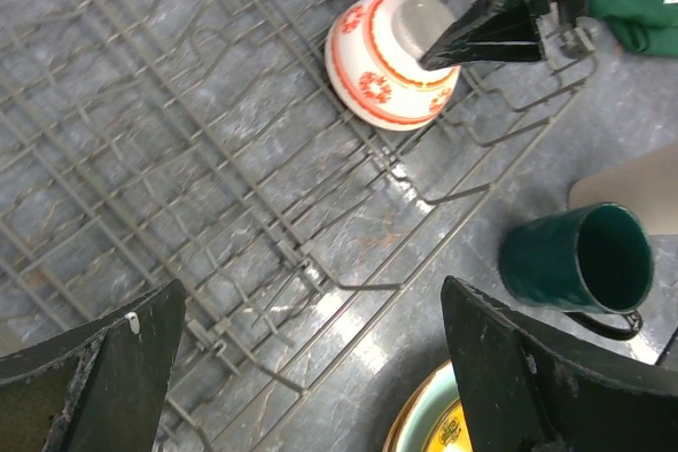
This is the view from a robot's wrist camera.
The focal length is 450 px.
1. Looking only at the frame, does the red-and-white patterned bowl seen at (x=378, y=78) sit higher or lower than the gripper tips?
higher
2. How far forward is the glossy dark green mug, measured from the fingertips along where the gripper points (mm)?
127
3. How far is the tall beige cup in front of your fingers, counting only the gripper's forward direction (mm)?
193
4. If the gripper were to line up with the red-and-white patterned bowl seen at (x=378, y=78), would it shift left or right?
right
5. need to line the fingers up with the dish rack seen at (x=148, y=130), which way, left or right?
left
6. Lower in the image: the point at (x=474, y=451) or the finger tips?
the point at (x=474, y=451)
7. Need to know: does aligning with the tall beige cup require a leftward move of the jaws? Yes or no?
no
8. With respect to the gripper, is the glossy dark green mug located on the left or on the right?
right
